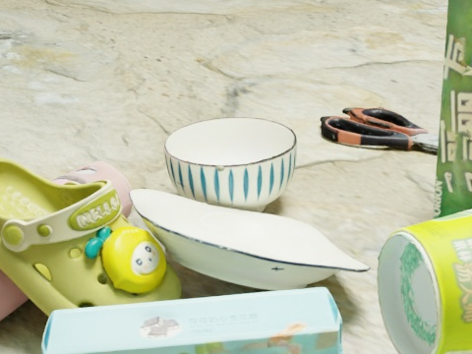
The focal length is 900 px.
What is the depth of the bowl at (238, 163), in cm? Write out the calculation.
Edges: (165, 162), (295, 162)
Actual span ≈ 11.5 cm
Apparent span = 295 - 165 = 130 px
Distance = focal length * actual span / apparent span = 900 * 11.5 / 130 = 79.6 cm
